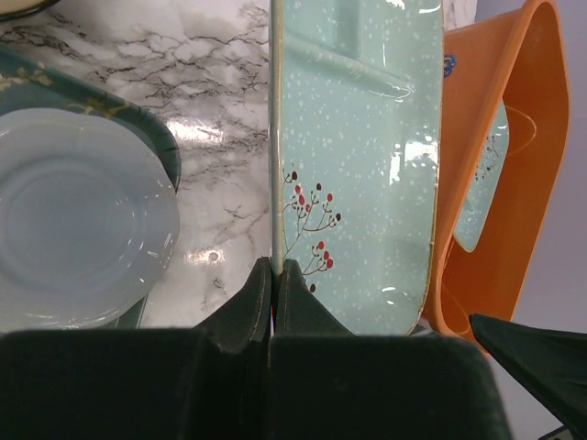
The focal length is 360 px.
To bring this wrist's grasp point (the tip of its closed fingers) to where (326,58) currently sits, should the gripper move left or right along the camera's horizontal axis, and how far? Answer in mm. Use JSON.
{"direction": "right", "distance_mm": 20}

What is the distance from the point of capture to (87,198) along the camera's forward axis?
24.8 centimetres

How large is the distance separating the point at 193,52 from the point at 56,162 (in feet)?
0.463

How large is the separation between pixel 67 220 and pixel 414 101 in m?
0.236

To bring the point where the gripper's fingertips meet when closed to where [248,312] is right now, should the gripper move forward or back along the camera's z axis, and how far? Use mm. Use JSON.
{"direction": "back", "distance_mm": 58}

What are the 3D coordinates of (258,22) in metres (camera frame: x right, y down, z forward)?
(-0.035, -0.189, 0.334)

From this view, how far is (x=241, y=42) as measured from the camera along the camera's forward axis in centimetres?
32.6

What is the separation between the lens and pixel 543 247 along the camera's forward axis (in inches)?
23.51

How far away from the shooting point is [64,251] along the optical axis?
0.801ft

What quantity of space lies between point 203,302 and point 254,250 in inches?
2.88

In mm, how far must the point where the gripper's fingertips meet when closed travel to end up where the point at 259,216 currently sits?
228

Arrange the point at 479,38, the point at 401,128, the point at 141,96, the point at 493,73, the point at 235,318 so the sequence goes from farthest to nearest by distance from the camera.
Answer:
1. the point at 479,38
2. the point at 493,73
3. the point at 141,96
4. the point at 401,128
5. the point at 235,318

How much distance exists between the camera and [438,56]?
0.205 metres

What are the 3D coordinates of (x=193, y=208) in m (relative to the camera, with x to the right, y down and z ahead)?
(-0.091, -0.014, 0.322)

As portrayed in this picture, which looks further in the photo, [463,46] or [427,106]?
[463,46]

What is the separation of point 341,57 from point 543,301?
2.043ft

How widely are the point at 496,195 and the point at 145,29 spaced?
52.6cm

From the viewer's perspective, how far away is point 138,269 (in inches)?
10.80

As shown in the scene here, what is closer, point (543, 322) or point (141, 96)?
point (141, 96)

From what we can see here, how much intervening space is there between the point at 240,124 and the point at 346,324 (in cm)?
22.5

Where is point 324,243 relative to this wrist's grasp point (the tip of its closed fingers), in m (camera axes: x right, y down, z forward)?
(0.020, -0.009, 0.026)

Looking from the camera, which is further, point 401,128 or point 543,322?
point 543,322

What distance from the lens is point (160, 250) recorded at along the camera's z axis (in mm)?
282

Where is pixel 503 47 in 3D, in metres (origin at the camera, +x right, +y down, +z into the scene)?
(0.202, -0.172, 0.344)

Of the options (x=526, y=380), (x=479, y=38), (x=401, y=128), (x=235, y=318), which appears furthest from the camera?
(x=479, y=38)

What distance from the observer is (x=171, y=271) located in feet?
1.042

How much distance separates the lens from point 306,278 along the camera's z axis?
16.8 cm
